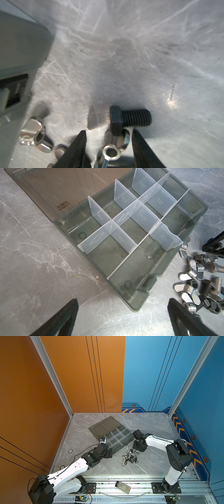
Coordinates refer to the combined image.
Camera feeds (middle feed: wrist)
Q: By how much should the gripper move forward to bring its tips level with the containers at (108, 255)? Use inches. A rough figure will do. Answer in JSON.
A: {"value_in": 5}
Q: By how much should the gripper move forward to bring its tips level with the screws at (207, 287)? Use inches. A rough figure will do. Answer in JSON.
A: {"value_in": 4}
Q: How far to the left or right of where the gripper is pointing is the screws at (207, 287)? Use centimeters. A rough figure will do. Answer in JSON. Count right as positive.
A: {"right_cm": 19}
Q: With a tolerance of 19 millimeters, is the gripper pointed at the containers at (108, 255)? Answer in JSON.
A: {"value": false}
